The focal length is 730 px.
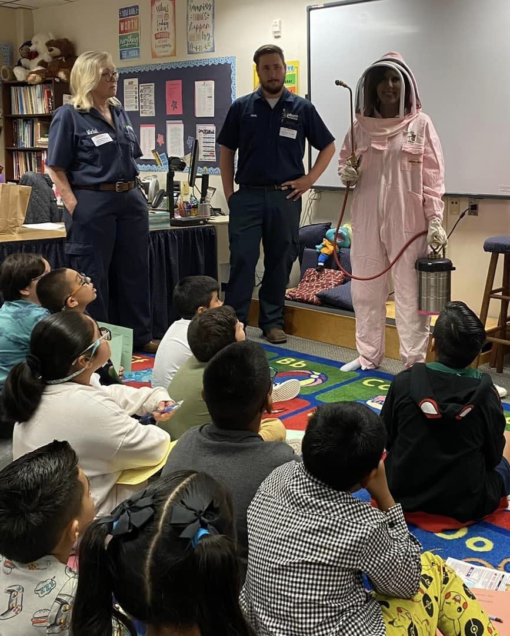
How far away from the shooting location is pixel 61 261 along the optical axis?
411 cm

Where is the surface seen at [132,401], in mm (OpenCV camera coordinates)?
(-404, 273, 2387)

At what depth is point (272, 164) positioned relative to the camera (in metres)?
4.37

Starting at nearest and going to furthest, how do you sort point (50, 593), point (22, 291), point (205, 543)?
point (205, 543), point (50, 593), point (22, 291)

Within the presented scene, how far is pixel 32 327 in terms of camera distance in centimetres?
275

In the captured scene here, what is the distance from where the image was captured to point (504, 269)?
3955mm

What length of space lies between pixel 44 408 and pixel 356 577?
3.19ft

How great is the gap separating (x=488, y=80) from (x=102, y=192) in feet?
7.52

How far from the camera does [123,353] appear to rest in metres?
3.33

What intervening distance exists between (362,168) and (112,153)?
4.38ft

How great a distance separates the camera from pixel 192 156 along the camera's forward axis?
16.9 ft

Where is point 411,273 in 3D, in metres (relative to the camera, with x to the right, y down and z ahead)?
(0.79, -0.22, 3.68)

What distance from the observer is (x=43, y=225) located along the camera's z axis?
456cm

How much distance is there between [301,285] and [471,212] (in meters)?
1.29

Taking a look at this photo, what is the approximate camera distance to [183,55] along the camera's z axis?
6.13m

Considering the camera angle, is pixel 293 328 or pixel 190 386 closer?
pixel 190 386

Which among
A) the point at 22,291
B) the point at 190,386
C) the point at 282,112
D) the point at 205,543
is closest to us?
the point at 205,543

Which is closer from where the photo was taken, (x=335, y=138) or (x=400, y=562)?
(x=400, y=562)

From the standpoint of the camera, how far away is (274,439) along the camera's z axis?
92.2 inches

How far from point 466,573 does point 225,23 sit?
4874mm

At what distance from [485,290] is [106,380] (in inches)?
90.8

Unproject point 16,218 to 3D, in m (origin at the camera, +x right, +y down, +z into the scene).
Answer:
(-1.31, -0.54, 3.99)

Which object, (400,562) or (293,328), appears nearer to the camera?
(400,562)
